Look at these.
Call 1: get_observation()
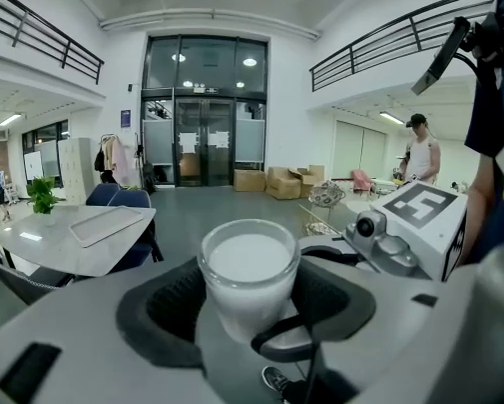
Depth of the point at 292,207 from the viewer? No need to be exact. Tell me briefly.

Maybe 3.2m.

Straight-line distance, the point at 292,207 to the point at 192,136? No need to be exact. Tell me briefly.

Straight line: 3.2m.

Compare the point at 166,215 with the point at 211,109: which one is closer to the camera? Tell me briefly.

The point at 166,215.

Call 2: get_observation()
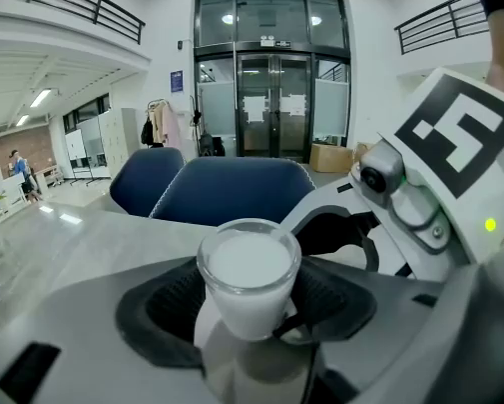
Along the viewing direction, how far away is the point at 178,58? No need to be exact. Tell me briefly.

Depth: 2.2m.

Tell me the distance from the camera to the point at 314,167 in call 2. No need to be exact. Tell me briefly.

Depth: 3.0m.

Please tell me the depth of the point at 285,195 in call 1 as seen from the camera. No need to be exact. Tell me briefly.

Roughly 3.5m from the viewpoint.

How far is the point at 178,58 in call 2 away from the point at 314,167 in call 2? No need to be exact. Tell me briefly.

3.8m

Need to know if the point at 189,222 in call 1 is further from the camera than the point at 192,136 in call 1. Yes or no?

no

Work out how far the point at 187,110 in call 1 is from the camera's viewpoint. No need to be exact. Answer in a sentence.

The depth is 3.5m.

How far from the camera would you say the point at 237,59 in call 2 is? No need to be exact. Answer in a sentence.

The depth is 2.4m.

